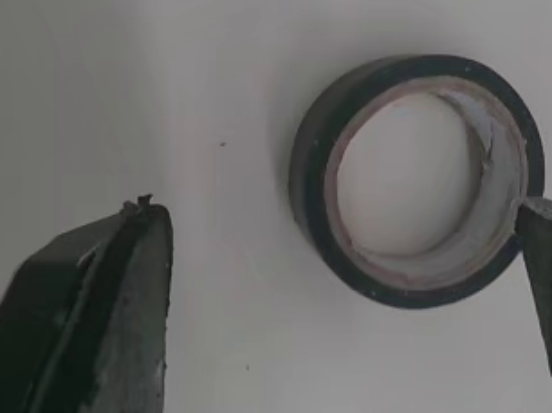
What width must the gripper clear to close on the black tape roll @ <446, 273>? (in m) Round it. 0.05 metres
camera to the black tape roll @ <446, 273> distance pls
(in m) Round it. 0.15 metres
